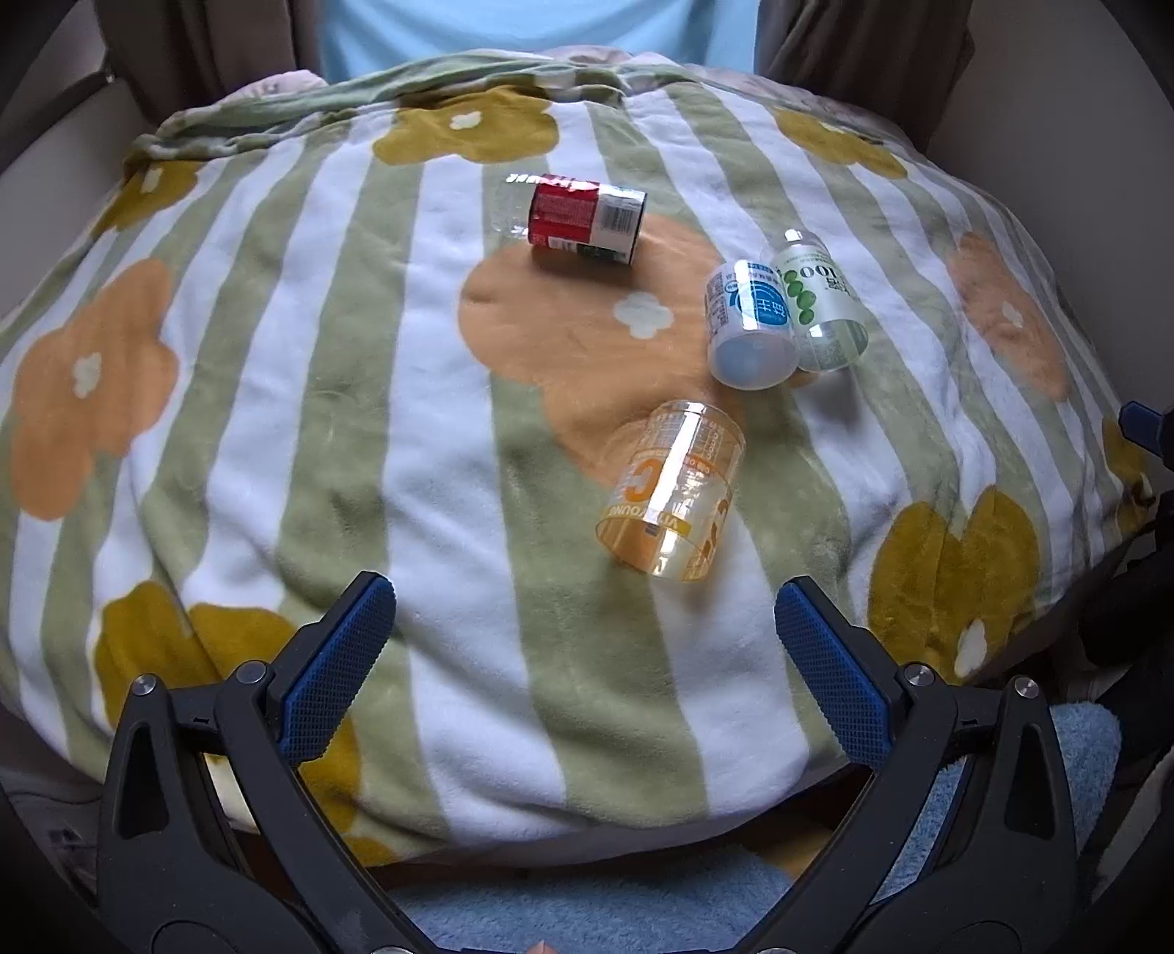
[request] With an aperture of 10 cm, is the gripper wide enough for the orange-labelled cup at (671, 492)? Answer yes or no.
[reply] yes
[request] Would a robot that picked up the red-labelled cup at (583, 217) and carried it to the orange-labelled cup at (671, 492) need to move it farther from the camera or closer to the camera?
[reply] closer
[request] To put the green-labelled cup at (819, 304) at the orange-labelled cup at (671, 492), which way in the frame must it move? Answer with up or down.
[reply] down
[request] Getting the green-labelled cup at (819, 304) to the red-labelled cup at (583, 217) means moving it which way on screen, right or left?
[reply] left
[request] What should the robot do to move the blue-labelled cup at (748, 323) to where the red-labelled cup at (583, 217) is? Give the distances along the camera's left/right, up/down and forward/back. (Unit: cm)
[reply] left: 10.1 cm; up: 10.8 cm; forward: 7.1 cm
